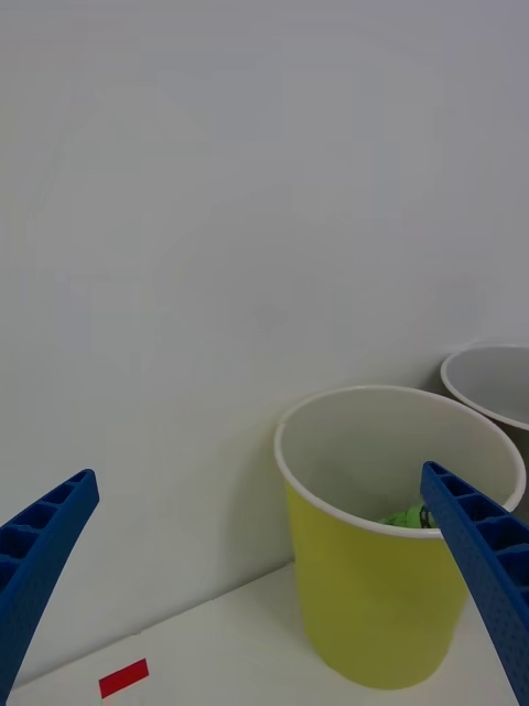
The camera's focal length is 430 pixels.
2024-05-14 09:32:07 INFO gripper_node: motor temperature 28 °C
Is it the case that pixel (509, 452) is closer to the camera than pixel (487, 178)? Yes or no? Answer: yes
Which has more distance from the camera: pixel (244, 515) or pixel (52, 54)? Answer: pixel (244, 515)
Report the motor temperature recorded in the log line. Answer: The motor temperature recorded is 28 °C.
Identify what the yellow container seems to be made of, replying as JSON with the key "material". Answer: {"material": "paper or plastic"}
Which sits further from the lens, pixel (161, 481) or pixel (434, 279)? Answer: pixel (434, 279)
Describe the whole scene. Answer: A yellow cup-shaped container with a white inside stands on a white surface against a plain pale wall, with something green inside it. A second, darker container with a pale inside is partly visible behind it on the right. Blue gripper fingers reach in from both sides, and a small red strip lies on the surface at the lower left.
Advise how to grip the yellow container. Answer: Gently, without squeezing, keeping it upright.
